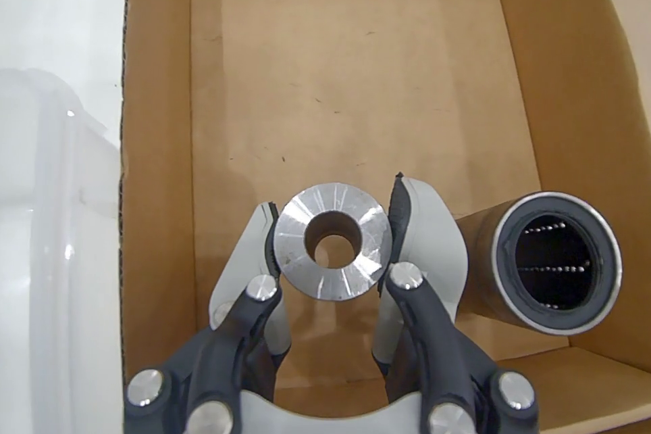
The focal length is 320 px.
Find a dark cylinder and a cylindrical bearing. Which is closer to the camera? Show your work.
Dark cylinder: pixel (543, 258), depth ≈ 13.8 cm
Cylindrical bearing: pixel (321, 211), depth ≈ 10.8 cm
Comparison: 10.8 < 13.8
Closer to the camera: cylindrical bearing
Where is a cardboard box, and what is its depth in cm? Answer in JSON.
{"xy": [483, 30], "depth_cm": 20.7}
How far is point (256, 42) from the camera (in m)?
0.193
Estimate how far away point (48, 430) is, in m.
0.071
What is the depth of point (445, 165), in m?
0.190
